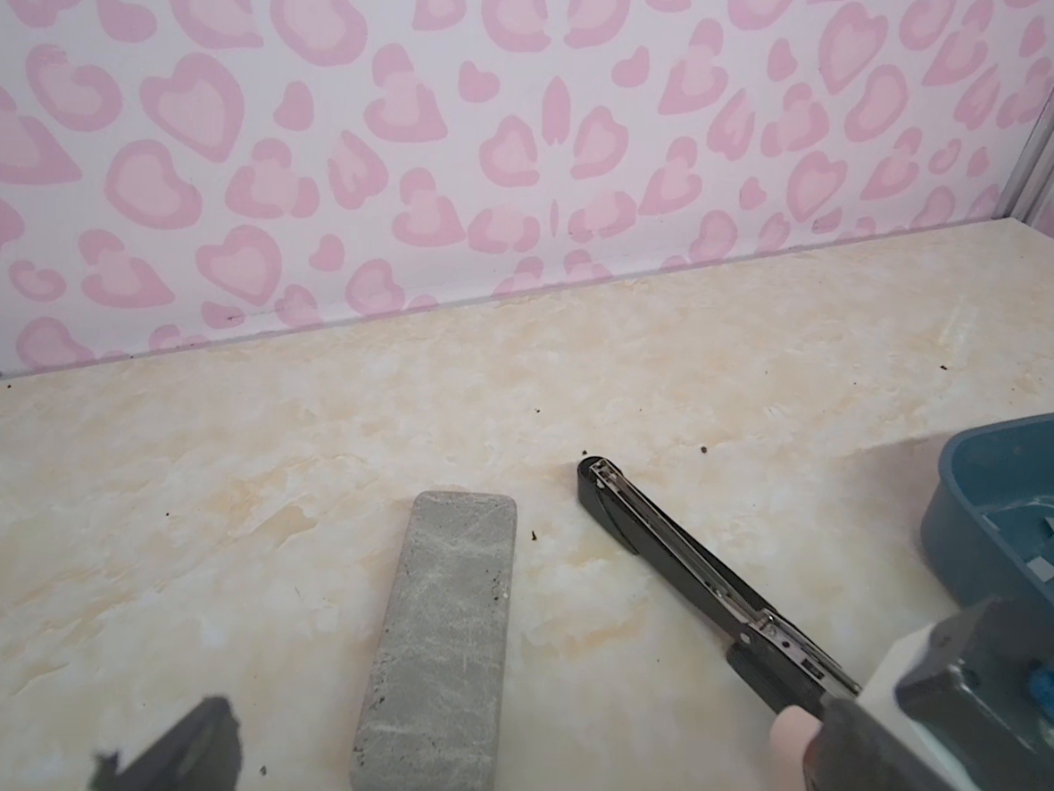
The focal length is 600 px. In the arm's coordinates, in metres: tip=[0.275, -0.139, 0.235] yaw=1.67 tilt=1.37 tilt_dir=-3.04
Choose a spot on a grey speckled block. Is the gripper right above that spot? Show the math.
Grey speckled block: at (433, 696)
Spot straight below the gripper: below the image
Error right in the image ≈ -0.039 m
Error up in the image ≈ 0.100 m
Image right, in the arm's axes = (cos(yaw), sin(yaw)) = (cos(1.67), sin(1.67)) = (-0.099, 0.995)
Image up, in the arm's axes = (-sin(yaw), cos(yaw)) = (-0.995, -0.099)
Move = error right * image right + error up * image up = -0.039 * (-0.099, 0.995) + 0.100 * (-0.995, -0.099) = (-0.096, -0.049) m
New position = tip + move = (0.275, -0.139) + (-0.096, -0.049) = (0.179, -0.188) m
Length of the move = sqrt((-0.096)^2 + (-0.049)^2) = 0.108 m
Lined up (within 0.02 m)? 0.108 >= 0.02, so no
